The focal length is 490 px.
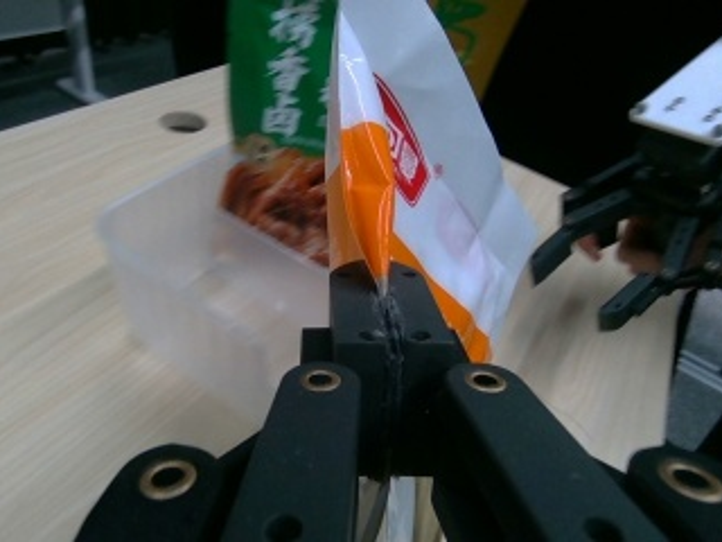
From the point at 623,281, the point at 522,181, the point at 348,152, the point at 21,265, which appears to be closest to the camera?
the point at 348,152

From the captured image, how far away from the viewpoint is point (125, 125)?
0.492 m

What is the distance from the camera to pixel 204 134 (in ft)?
1.680

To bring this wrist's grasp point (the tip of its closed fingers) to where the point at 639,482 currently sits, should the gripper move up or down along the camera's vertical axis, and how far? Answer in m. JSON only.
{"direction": "down", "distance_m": 0.017}

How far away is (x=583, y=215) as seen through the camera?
1.132 feet

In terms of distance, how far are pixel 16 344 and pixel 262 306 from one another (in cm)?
15.6

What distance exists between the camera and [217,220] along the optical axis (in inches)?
13.07

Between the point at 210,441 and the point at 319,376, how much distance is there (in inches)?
9.05

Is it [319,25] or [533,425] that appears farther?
[319,25]

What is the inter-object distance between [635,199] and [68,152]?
1.541ft

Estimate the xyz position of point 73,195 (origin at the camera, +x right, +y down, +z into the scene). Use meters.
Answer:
(-0.242, -0.064, 0.396)

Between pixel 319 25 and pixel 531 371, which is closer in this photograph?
pixel 319 25

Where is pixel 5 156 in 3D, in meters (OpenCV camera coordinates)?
(-0.315, -0.101, 0.412)

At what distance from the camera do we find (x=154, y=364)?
0.980 ft

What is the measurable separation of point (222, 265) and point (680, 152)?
307 millimetres

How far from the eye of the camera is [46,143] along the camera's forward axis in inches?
17.30

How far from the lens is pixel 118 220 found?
0.268m

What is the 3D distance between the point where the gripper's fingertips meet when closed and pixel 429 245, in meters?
0.055

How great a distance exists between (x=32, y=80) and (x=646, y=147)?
86.18 inches

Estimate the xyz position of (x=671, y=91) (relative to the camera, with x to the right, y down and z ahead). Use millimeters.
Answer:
(185, -108, 304)

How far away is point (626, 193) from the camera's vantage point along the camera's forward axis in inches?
13.55

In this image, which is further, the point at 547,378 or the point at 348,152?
the point at 547,378

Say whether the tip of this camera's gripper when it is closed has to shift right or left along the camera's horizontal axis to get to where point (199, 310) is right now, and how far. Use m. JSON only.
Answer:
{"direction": "left", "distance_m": 0.080}

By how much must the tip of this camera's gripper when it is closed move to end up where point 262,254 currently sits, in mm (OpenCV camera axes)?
(-68, -19, 208)

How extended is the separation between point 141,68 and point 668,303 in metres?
2.297

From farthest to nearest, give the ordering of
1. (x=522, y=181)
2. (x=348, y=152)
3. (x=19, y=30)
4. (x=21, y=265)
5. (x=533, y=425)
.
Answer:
(x=19, y=30)
(x=522, y=181)
(x=21, y=265)
(x=348, y=152)
(x=533, y=425)

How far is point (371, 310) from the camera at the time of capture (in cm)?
9.2
